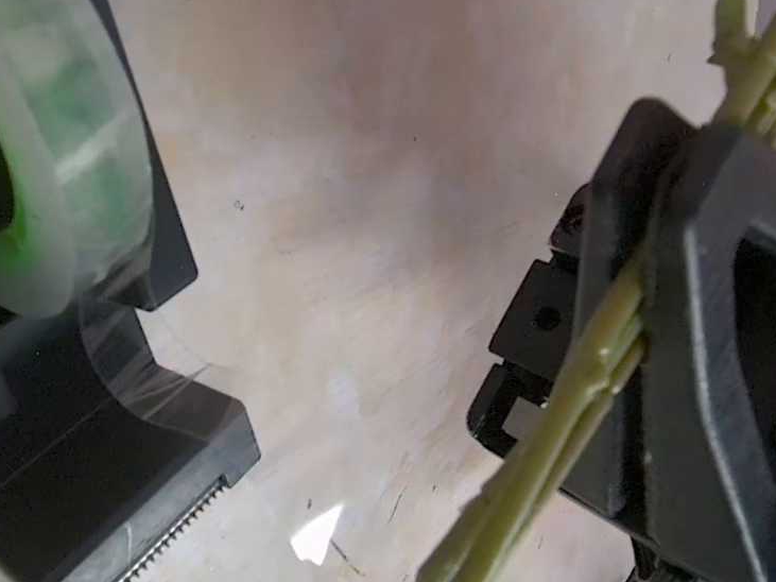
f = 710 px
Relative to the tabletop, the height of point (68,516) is 2.0 inches.
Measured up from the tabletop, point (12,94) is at 2.7 inches.
